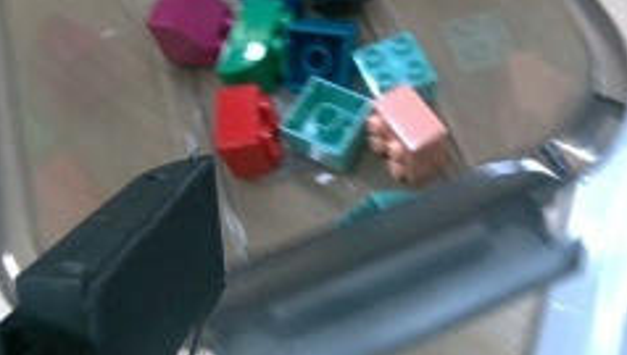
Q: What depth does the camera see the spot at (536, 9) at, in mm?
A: Approximately 169 mm.
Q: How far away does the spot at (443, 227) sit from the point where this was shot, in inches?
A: 5.3 in from the camera.
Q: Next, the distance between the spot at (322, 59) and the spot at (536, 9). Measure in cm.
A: I'd say 13.5 cm.
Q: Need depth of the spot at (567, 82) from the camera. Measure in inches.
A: It's roughly 6.2 in from the lens.
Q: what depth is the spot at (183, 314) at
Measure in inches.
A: That's 3.3 in.
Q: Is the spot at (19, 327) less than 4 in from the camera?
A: Yes
